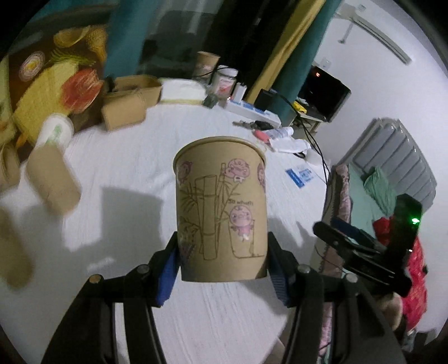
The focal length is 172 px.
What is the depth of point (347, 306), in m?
0.046
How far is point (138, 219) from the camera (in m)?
0.195
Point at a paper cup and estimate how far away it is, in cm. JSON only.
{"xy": [221, 207], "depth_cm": 8.8}
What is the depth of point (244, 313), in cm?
17.0
